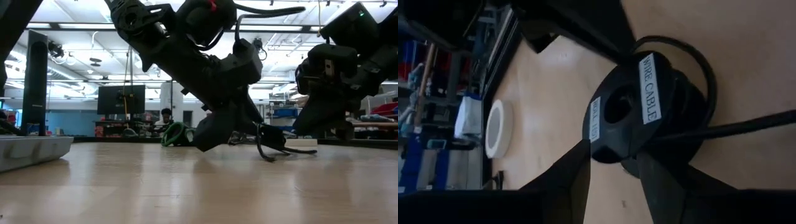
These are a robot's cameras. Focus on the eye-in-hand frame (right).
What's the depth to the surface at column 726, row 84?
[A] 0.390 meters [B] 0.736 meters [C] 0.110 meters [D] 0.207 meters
[C]
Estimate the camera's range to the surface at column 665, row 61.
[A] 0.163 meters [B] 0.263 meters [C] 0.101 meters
[C]
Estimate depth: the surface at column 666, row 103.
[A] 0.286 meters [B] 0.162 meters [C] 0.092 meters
[C]
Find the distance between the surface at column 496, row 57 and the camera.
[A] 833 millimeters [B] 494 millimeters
[B]
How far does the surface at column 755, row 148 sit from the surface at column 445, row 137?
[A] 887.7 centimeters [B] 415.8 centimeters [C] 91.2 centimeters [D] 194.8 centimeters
[B]
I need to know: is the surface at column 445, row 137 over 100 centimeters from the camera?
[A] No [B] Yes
[B]
